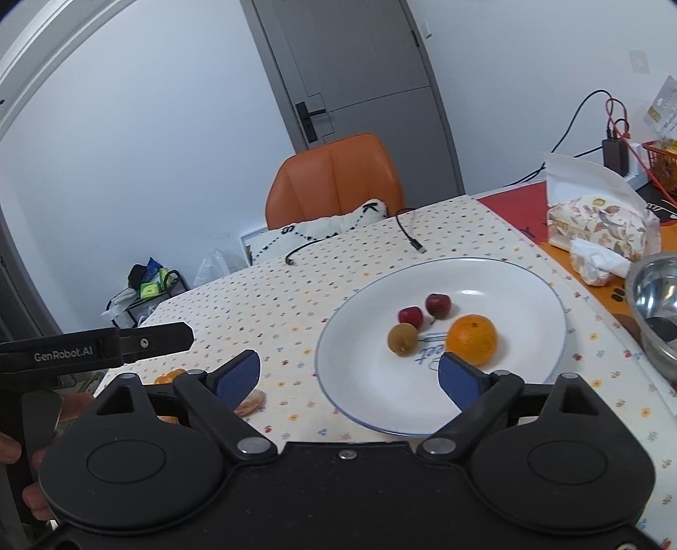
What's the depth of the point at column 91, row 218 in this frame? 1.66 m.
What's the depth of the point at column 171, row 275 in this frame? 1.83 m.
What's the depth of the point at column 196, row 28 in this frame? 1.24 m.
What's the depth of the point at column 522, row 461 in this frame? 0.05 m.
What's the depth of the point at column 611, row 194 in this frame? 0.25 m.
